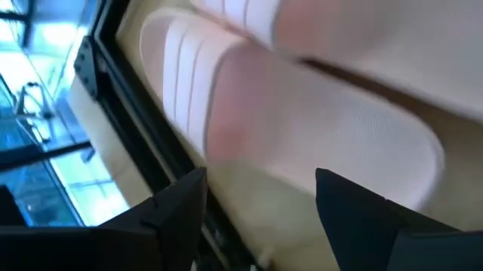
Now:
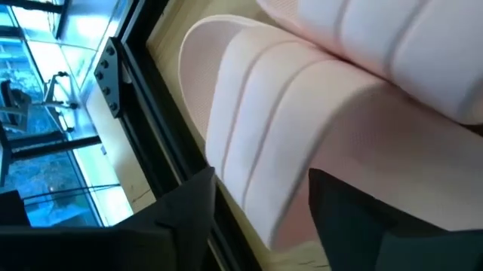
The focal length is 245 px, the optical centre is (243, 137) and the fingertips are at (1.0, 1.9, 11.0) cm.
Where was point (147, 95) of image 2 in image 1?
[120, 79]
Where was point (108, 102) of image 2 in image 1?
[87, 89]
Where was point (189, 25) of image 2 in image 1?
[143, 20]
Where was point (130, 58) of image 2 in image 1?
[103, 51]
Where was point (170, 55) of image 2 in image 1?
[134, 45]
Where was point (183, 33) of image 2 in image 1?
[142, 27]
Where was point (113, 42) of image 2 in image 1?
[88, 39]
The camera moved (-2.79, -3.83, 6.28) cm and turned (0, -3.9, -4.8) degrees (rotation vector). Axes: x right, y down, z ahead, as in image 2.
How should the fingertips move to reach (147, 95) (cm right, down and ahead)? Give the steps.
Match in image 1: (120, 79)
Lens distortion: small
With the camera's turn undone = (120, 79) rotated by (0, 3.9, 4.8) degrees = (145, 72)
Disparity in y = 72 - 95 = -23 px
Pixels from centre = 72 - 137 = -65 px
Depth = (focal length * move down - pixels from centre * move ahead) / disparity = (245 * (-3.83) - (-65) * 6.28) / (-23) = (-938.35 - (-408.2)) / (-23) = -530.15 / (-23) = 23.1 cm
Right of the camera = (x - centre x) * depth / focal length = (147 - 243) * 23.1 / 245 = -9.1 cm
Down from the camera = (y - centre y) * depth / focal length = (95 - 137) * 23.1 / 245 = -4.0 cm
From the fingertips = (right, down, depth) - fingertips = (-9.1, -4.0, 23.1) - (1.0, 1.9, 11.0) = (-10.1, -5.9, 12.1) cm
Between the fingers? no
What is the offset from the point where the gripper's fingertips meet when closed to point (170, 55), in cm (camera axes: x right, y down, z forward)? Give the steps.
Match in image 1: (134, 45)
Lens distortion: small
With the camera's turn undone = (134, 45) rotated by (0, 3.9, 4.8) degrees = (161, 40)
Disparity in y = 40 - 55 = -15 px
Pixels from centre = 40 - 137 = -97 px
Depth = (focal length * move down - pixels from centre * move ahead) / disparity = (245 * (-3.83) - (-97) * 6.28) / (-15) = (-938.35 - (-609.16)) / (-15) = -329.19 / (-15) = 21.9 cm
Right of the camera = (x - centre x) * depth / focal length = (170 - 243) * 21.9 / 245 = -6.5 cm
Down from the camera = (y - centre y) * depth / focal length = (55 - 137) * 21.9 / 245 = -7.3 cm
From the fingertips = (right, down, depth) - fingertips = (-6.5, -7.3, 21.9) - (1.0, 1.9, 11.0) = (-7.5, -9.2, 10.9) cm
Between the fingers? no
